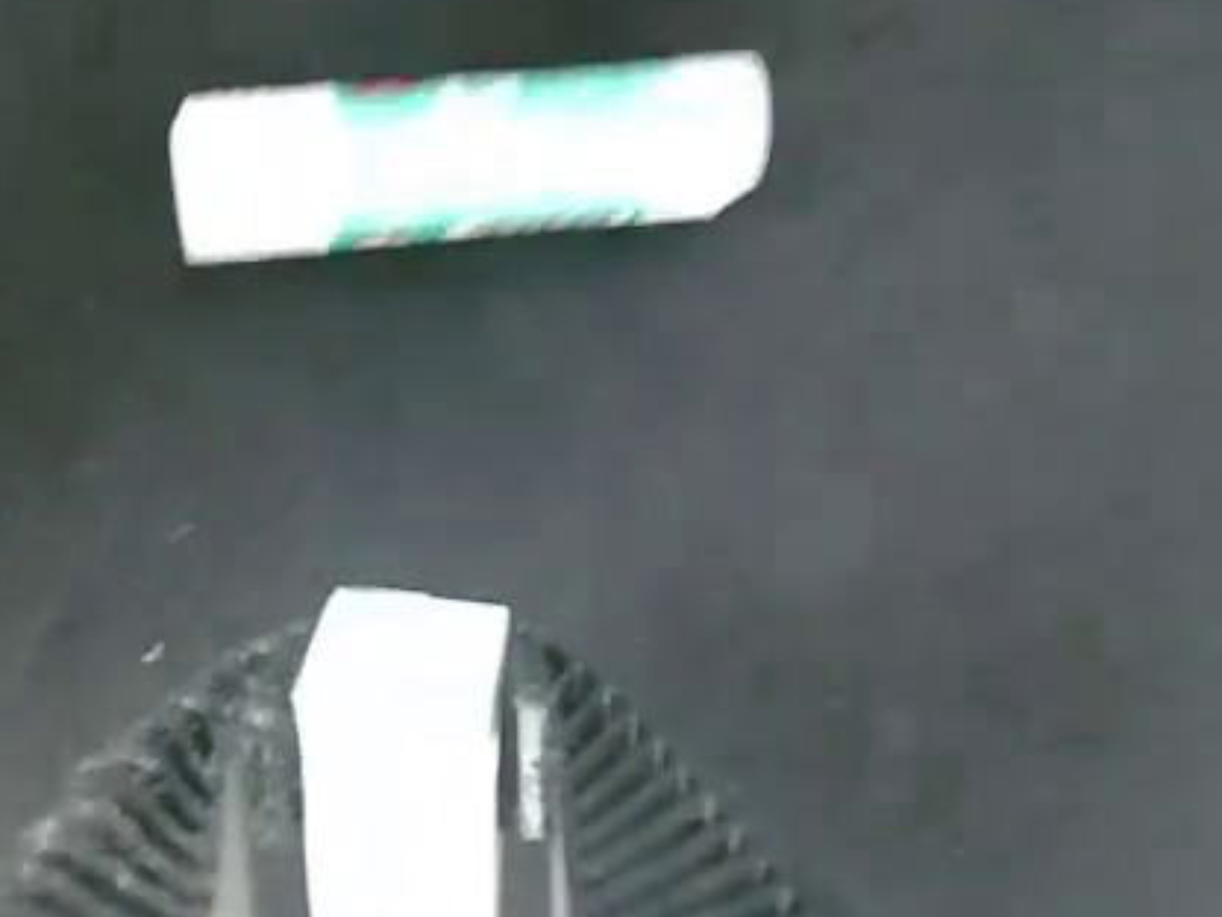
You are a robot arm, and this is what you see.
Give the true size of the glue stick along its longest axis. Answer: 9.5 cm.
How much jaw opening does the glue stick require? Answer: 2.5 cm.
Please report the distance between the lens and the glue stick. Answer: 20.1 cm.
